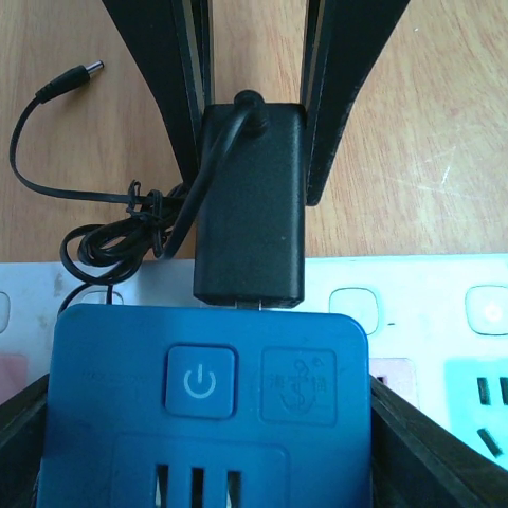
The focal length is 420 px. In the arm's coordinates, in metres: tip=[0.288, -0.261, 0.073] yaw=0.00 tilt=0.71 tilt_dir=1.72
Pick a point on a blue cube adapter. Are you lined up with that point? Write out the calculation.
Blue cube adapter: at (206, 392)
Where the gripper would land if lowered vertically: (205, 397)
Gap right in the picture ≈ 0.003 m
Gap up in the picture ≈ 0.003 m
Picture right, in the arm's axes = (cos(yaw), sin(yaw)) = (cos(0.00), sin(0.00)) = (1.000, 0.000)
Picture up, in the arm's axes = (-sin(yaw), cos(yaw)) = (0.000, 1.000)
Move = gap right × picture right + gap up × picture up = 0.003 × (1.000, 0.000) + 0.003 × (0.000, 1.000) = (0.003, 0.003) m
Goal = tip + move = (0.288, -0.261) + (0.003, 0.003) = (0.291, -0.258) m
Distance to move = √(0.003² + 0.003²) = 0.004 m
Lined up (within 0.02 m)? 0.004 < 0.02, so yes
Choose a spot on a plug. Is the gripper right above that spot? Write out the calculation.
Plug: at (251, 201)
Where the gripper would land if lowered vertically: (205, 397)
Gap right in the picture ≈ 0.011 m
Gap up in the picture ≈ 0.043 m
Picture right, in the arm's axes = (cos(yaw), sin(yaw)) = (cos(0.00), sin(0.00)) = (1.000, 0.000)
Picture up, in the arm's axes = (-sin(yaw), cos(yaw)) = (0.000, 1.000)
Move = gap right × picture right + gap up × picture up = 0.011 × (1.000, 0.000) + 0.043 × (0.000, 1.000) = (0.011, 0.043) m
Goal = tip + move = (0.288, -0.261) + (0.011, 0.043) = (0.299, -0.218) m
Distance to move = √(0.011² + 0.043²) = 0.044 m
Lined up (within 0.02 m)? 0.044 ≥ 0.02, so no
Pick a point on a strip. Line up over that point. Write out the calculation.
Strip: at (418, 307)
Where the gripper would land if lowered vertically: (205, 397)
Gap right in the picture ≈ 0.062 m
Gap up in the picture ≈ 0.024 m
Picture right, in the arm's axes = (cos(yaw), sin(yaw)) = (cos(0.00), sin(0.00)) = (1.000, 0.000)
Picture up, in the arm's axes = (-sin(yaw), cos(yaw)) = (0.000, 1.000)
Move = gap right × picture right + gap up × picture up = 0.062 × (1.000, 0.000) + 0.024 × (0.000, 1.000) = (0.062, 0.024) m
Goal = tip + move = (0.288, -0.261) + (0.062, 0.024) = (0.350, -0.237) m
Distance to move = √(0.062² + 0.024²) = 0.066 m
Lined up already (within 0.02 m)? 0.066 ≥ 0.02, so no
